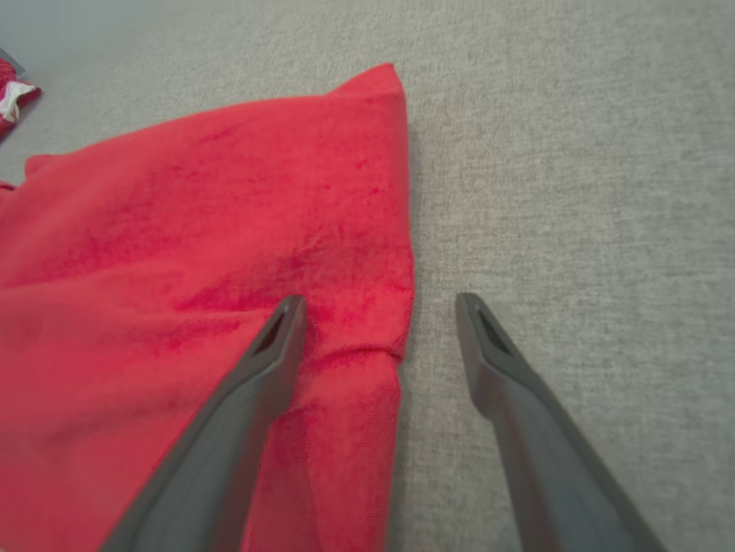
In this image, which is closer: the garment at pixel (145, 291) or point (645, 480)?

Point (645, 480).

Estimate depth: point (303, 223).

112mm.

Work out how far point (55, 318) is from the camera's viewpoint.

117mm.

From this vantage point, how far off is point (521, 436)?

67mm.

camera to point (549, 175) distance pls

117mm.

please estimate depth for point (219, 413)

71mm.

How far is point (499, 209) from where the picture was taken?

118mm.

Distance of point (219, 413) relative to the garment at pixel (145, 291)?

66mm.

